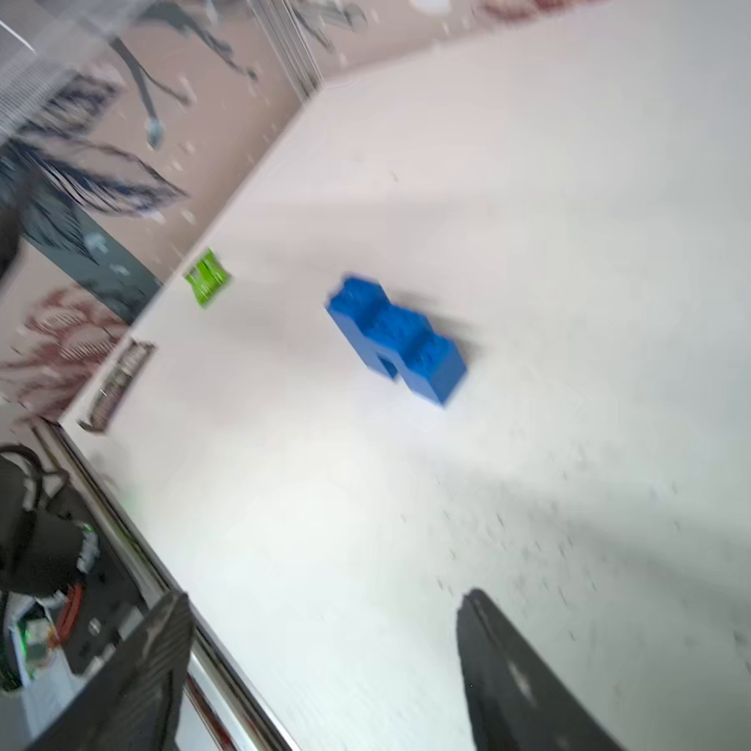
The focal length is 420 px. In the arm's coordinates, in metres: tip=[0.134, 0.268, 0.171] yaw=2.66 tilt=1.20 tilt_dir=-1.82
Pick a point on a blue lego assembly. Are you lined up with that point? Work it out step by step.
Blue lego assembly: at (395, 342)
Going straight down, the gripper lands at: (499, 680)
Gap right in the image ≈ -0.012 m
Gap up in the image ≈ 0.168 m
Image right, in the arm's axes = (cos(yaw), sin(yaw)) = (cos(2.66), sin(2.66)) = (-0.886, 0.463)
Image up, in the arm's axes = (-sin(yaw), cos(yaw)) = (-0.463, -0.886)
Move = gap right × image right + gap up × image up = -0.012 × (-0.886, 0.463) + 0.168 × (-0.463, -0.886) = (-0.067, -0.154) m
Target = tip + move = (0.134, 0.268) + (-0.067, -0.154) = (0.067, 0.114) m
Distance to move = √((-0.067)² + (-0.154)²) = 0.168 m
Lined up (within 0.02 m)? 0.168 ≥ 0.02, so no
